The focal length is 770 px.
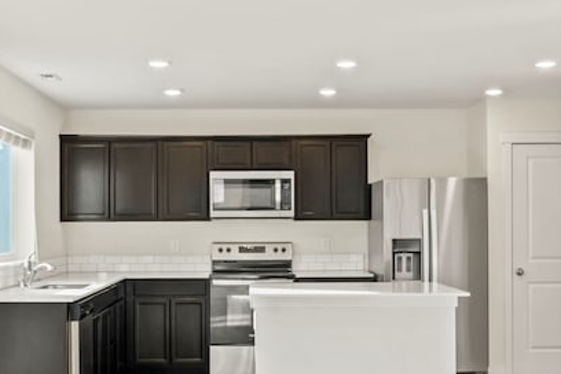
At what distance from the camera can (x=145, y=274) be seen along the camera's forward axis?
6923mm

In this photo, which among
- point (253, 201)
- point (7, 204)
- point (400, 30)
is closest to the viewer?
point (400, 30)

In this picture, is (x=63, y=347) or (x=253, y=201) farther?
(x=253, y=201)

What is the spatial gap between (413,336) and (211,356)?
87.7 inches

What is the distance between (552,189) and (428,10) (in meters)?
3.35

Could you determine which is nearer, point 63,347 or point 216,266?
point 63,347

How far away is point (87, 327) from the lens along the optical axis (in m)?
4.91

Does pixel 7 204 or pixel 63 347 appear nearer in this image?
pixel 63 347

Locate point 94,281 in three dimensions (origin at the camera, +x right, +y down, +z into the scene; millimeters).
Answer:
(-1479, 748, 6061)

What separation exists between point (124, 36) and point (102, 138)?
8.81ft

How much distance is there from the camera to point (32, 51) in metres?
4.74

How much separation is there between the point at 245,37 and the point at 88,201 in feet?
10.3

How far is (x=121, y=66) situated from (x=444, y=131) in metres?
3.36

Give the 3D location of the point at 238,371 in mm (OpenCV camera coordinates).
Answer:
(-359, 1585, 6521)

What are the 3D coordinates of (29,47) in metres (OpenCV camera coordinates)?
(-1.50, -0.83, 4.64)

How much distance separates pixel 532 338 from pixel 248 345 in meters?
2.46

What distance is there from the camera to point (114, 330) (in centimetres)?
609

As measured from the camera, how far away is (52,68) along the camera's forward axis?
5.24 meters

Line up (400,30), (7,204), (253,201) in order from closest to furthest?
(400,30) < (7,204) < (253,201)

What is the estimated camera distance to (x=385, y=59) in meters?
5.07

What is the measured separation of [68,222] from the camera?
7078 millimetres

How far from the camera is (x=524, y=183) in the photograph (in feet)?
22.0

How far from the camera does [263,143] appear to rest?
7.01m
